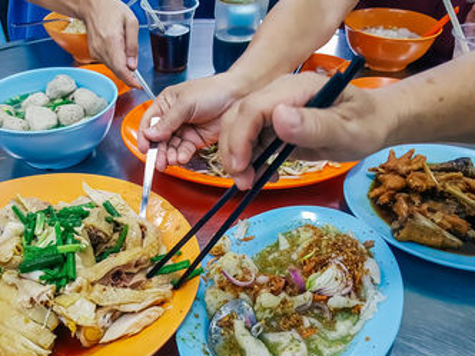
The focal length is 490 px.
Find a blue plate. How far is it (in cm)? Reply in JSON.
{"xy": [354, 352], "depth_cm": 43.2}
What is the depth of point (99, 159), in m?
0.70
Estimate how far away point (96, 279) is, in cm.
46.4
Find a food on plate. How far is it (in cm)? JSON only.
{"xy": [47, 282], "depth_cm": 46.2}
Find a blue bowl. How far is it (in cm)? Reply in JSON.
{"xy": [53, 139], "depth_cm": 59.2}
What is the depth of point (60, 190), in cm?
59.2
